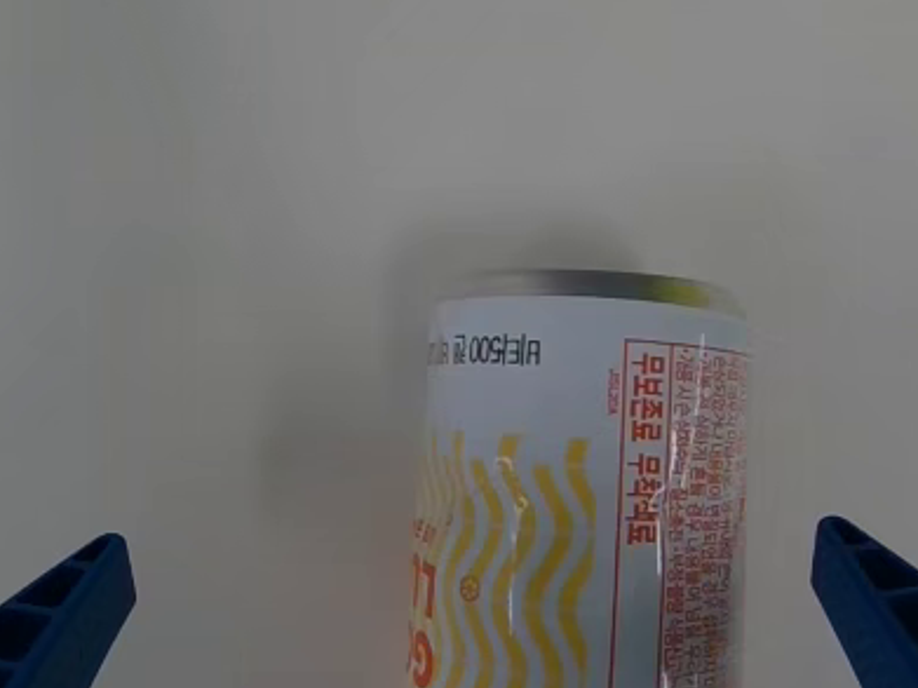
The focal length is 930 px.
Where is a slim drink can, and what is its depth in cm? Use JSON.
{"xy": [567, 642], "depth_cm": 12.3}
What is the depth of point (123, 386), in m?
0.164
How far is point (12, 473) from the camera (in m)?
0.159
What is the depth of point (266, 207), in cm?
17.2
